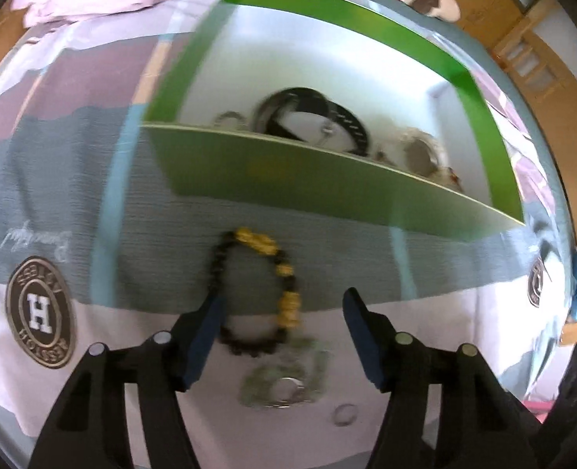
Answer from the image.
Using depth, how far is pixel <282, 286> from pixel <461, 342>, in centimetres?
18.7 centimeters

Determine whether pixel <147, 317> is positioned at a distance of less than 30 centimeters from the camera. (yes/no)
yes

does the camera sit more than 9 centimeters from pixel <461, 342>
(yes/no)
yes

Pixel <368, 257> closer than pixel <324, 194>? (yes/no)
no

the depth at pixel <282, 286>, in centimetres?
14.2 centimeters

